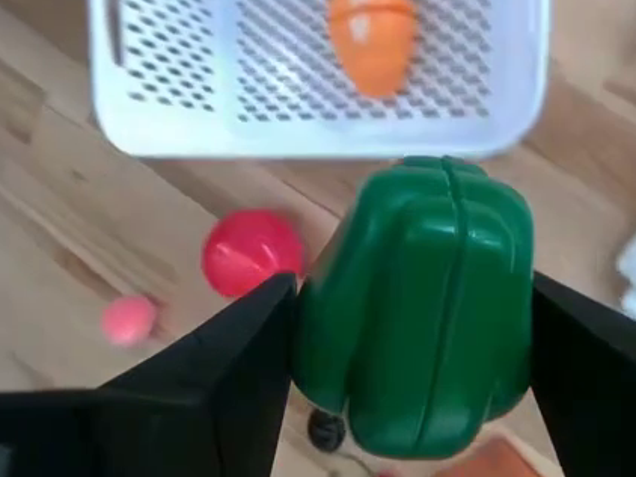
Moving the green toy vegetable toward the tupperware: up or down, as seen in the picture?
up
is the tupperware left or right of the green toy vegetable in this picture?
left
Along the camera's depth axis, is the green toy vegetable farther or closer than the tupperware?
closer
